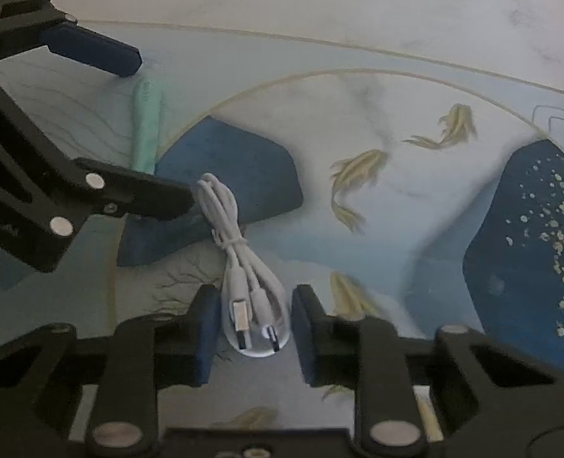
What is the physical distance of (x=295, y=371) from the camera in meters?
0.16

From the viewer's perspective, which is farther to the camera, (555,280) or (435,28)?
(435,28)

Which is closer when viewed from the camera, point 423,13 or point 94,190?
point 94,190

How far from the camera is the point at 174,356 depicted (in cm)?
9.3

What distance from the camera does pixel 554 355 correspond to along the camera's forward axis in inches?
6.47

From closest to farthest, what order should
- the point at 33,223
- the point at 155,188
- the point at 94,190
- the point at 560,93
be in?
the point at 33,223, the point at 94,190, the point at 155,188, the point at 560,93

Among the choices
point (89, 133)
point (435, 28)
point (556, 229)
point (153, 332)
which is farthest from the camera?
point (435, 28)

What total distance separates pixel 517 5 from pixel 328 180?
0.28 m

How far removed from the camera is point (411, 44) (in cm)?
28.3

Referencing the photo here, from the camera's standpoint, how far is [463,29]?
11.80 inches

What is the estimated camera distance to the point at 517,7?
0.33 m

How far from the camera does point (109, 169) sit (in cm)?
15.9

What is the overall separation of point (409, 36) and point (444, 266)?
17.5cm

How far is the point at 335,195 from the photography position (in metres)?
0.21

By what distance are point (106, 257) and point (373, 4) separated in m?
0.26

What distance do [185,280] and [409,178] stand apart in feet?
0.36

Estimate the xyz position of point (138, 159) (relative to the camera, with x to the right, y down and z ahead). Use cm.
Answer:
(-6.6, -3.1, 21.0)

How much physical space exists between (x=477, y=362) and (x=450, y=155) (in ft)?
0.54

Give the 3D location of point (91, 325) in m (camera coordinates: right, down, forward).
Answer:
(-0.071, 0.037, 0.165)

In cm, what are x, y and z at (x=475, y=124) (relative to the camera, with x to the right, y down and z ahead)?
(10.7, -5.6, 24.1)

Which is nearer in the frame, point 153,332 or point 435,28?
point 153,332

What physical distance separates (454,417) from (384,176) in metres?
0.15

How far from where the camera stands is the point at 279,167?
21.5cm
